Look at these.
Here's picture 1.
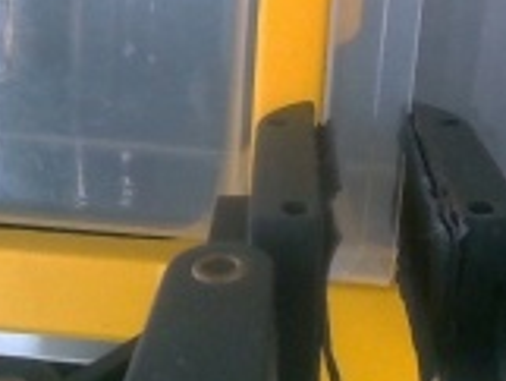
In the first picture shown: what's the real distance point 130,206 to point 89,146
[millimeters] 12 millimetres
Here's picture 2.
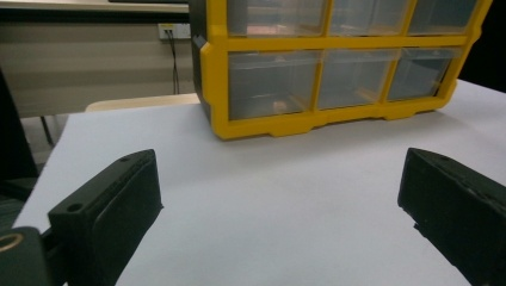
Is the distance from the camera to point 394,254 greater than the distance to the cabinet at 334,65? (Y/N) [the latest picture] N
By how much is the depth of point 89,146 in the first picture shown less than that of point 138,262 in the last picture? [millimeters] 69 millimetres
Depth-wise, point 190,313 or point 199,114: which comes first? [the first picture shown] Point 190,313
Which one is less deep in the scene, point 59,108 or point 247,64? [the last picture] Point 247,64
